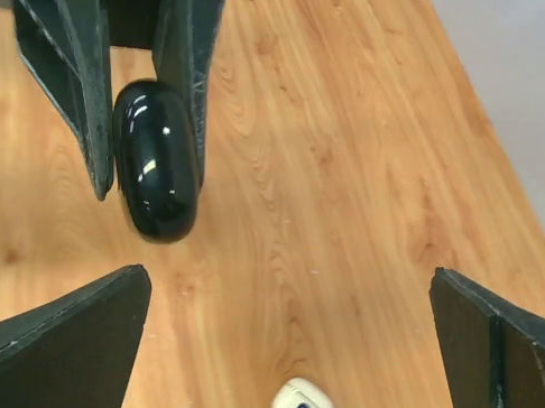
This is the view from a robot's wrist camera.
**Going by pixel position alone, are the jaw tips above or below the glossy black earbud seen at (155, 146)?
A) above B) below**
B

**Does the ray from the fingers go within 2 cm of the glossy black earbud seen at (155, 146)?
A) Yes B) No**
B

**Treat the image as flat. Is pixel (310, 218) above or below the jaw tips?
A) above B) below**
A

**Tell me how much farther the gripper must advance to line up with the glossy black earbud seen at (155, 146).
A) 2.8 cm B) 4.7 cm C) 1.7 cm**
A

